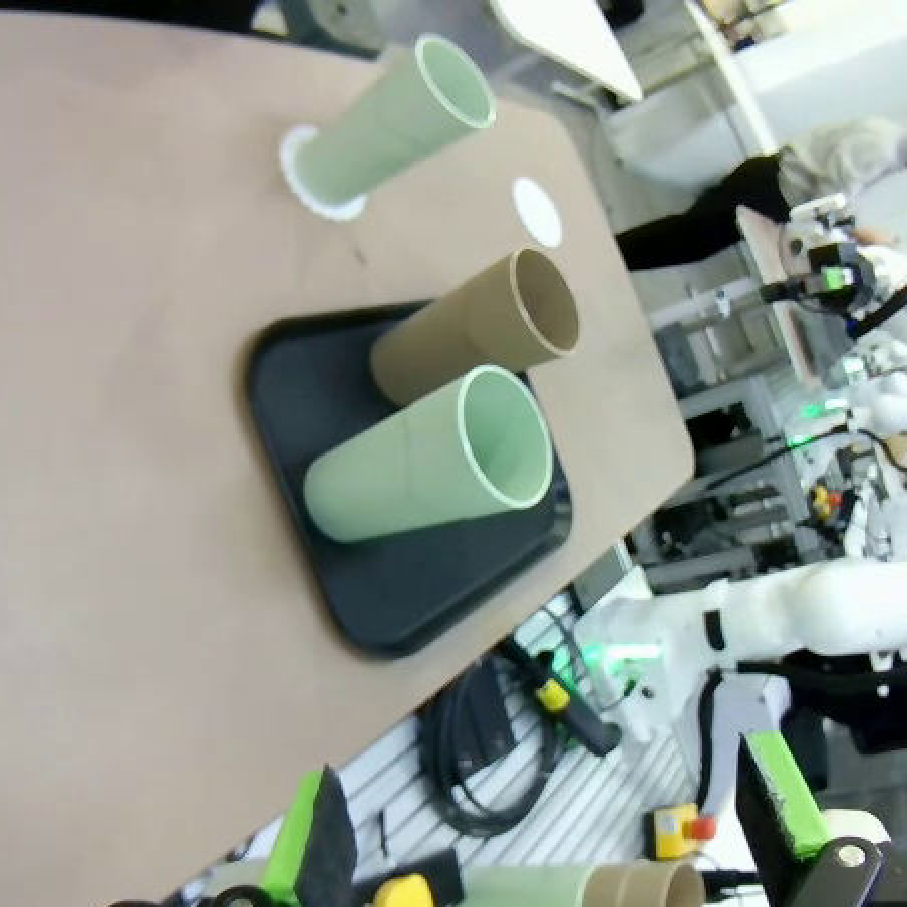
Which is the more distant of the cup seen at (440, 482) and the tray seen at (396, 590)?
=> The tray lies farther out.
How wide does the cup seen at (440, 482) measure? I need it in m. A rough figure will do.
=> Approximately 0.07 m.
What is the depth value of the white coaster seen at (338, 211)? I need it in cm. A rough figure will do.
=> 60 cm or so.
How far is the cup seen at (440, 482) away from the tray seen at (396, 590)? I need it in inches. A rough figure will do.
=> It comes to 7 in.
